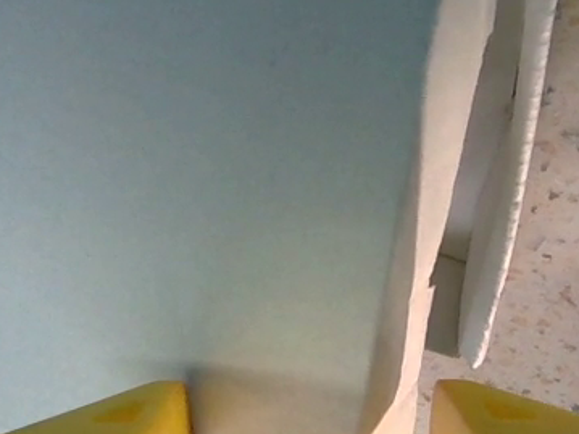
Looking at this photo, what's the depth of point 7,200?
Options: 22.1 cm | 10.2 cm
10.2 cm
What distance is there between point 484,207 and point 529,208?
1.0 cm
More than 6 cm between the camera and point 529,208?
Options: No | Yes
Yes
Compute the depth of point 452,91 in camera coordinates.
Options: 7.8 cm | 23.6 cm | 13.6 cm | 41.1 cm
7.8 cm
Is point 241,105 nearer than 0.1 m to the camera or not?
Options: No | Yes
Yes
